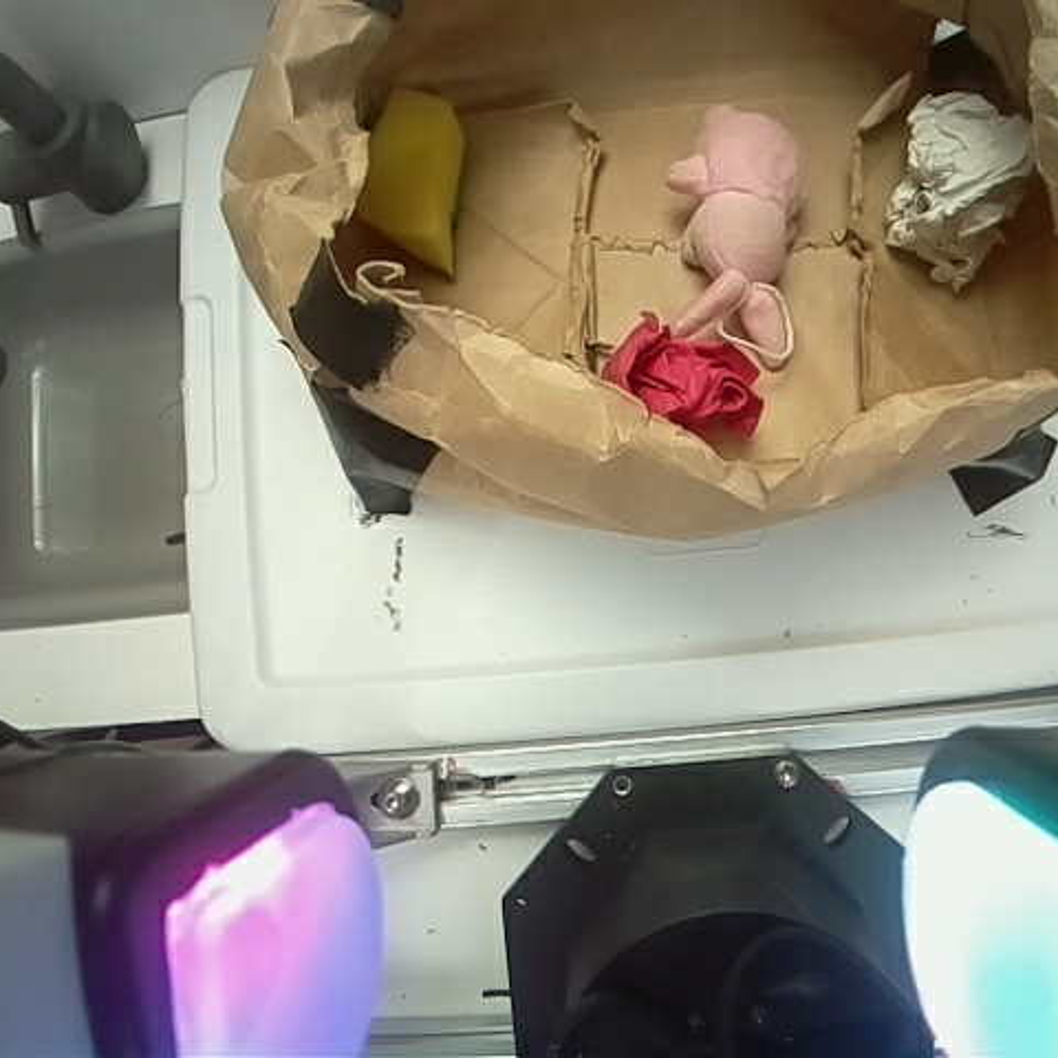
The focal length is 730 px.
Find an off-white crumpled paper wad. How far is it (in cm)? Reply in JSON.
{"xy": [959, 175], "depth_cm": 23.8}
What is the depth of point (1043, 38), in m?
0.182
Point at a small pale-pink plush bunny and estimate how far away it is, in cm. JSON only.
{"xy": [739, 210], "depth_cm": 24.9}
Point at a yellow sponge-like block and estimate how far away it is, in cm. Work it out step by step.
Position in the image: (415, 150)
Endpoints: (404, 250), (419, 92)
Span in the image = sqrt((419 - 404)^2 + (250 - 92)^2) = 159 px
Physical span ≈ 5.9 cm
Distance from the camera = focal length * physical span / span in the image = 730 * 5.9 / 159 = 27.1 cm
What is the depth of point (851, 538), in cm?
27.3
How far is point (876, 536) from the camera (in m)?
0.272
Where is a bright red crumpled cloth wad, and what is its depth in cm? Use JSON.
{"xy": [695, 375], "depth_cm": 23.7}
